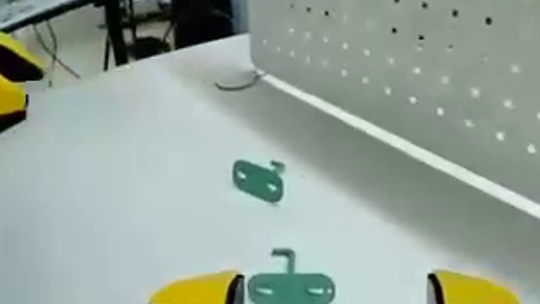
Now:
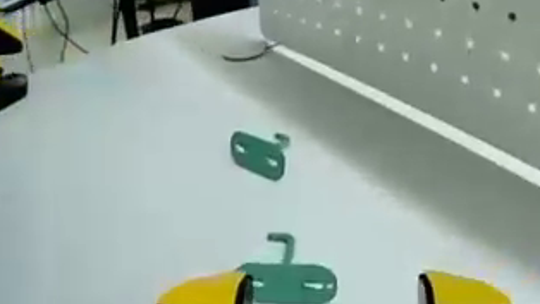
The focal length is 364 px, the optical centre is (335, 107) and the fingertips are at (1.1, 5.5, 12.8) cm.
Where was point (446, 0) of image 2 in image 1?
[432, 43]
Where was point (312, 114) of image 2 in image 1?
[303, 142]
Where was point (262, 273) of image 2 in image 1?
[269, 282]
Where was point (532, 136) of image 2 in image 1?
[522, 169]
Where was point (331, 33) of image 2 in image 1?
[318, 66]
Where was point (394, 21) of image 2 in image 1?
[380, 59]
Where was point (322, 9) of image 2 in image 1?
[311, 44]
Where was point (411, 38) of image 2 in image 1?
[396, 75]
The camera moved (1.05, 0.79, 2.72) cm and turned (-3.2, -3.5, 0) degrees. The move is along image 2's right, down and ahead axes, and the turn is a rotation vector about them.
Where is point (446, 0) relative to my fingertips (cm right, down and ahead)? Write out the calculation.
Same point in image 1: (432, 43)
Lens distortion: too large to triangulate
Estimated depth ≈ 22.6 cm
Right of the camera ≈ 7.4 cm
Down from the camera ≈ -7.1 cm
From the fingertips = (right, down, depth) − fingertips = (7.4, -7.1, 22.6) − (1.1, 5.5, 12.8) = (6.3, -12.6, 9.8) cm
Between the fingers? no
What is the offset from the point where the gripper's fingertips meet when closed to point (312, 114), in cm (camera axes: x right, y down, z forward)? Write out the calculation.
Same point in image 1: (303, 142)
Lens distortion: too large to triangulate
Estimated depth ≈ 29.1 cm
Right of the camera = (x − centre x) × depth ÷ focal length = (312 − 335) × 29.1 ÷ 364 = -1.8 cm
Down from the camera = (y − centre y) × depth ÷ focal length = (114 − 107) × 29.1 ÷ 364 = 0.6 cm
From the fingertips = (right, down, depth) − fingertips = (-1.8, 0.6, 29.1) − (1.1, 5.5, 12.8) = (-2.9, -4.9, 16.3) cm
Between the fingers? no
